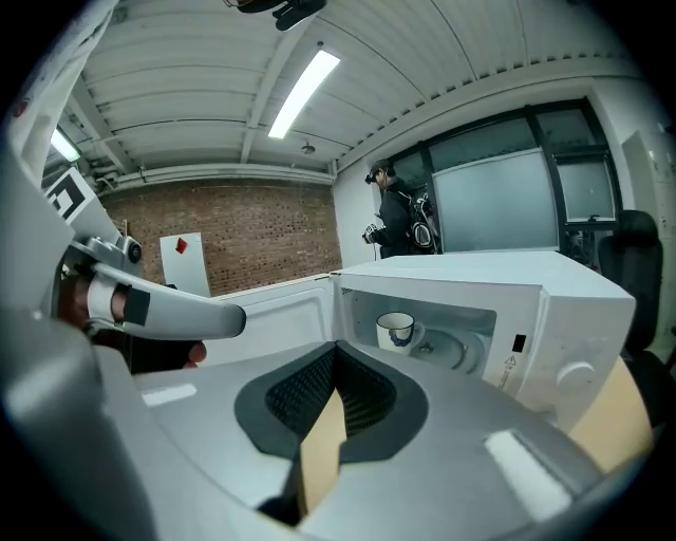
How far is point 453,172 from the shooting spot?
179.0 centimetres

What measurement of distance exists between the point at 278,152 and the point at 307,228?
1.405 metres

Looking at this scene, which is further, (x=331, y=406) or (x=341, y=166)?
(x=341, y=166)

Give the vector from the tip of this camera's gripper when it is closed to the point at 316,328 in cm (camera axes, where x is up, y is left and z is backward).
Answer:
(-8.0, 4.4, -22.8)

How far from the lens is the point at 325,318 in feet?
1.098

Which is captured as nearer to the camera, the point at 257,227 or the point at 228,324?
the point at 228,324

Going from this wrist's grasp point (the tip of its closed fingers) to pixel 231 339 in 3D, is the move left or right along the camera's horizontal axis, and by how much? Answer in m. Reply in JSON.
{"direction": "left", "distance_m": 0.188}

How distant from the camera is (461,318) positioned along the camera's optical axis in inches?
14.85

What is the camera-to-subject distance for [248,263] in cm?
230.9

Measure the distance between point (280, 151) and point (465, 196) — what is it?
9.378ft

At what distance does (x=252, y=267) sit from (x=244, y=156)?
5.605ft

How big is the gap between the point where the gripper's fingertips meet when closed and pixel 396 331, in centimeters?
20.9

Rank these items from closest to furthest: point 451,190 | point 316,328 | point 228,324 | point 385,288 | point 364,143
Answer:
point 228,324, point 385,288, point 316,328, point 451,190, point 364,143

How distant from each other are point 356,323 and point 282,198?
2.769m

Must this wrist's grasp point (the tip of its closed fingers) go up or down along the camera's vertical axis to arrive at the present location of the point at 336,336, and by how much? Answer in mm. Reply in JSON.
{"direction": "down", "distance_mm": 106}

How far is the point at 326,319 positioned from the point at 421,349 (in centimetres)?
23.8

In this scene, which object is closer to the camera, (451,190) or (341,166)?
(451,190)

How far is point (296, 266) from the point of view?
2.750m

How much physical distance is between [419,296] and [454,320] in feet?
1.024

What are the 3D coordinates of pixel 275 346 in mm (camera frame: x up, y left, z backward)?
(-157, 128, -286)

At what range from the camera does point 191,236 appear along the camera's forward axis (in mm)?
1389

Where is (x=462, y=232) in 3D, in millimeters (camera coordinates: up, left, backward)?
(480, -1713, -1884)

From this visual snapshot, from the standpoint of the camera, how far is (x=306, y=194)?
281.1 centimetres

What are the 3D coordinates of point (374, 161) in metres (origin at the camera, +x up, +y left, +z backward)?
(1.903, -0.626, -2.518)

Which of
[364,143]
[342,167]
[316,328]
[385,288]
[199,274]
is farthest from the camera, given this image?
[342,167]

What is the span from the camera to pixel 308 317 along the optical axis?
1.068ft

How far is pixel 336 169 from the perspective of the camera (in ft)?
9.343
